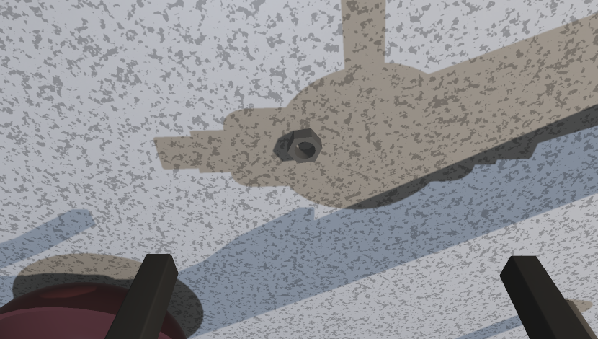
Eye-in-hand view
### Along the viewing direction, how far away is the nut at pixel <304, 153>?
~15.9cm

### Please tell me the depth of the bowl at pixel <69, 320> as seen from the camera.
~23.7cm

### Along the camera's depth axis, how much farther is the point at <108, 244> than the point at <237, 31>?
~6.9cm

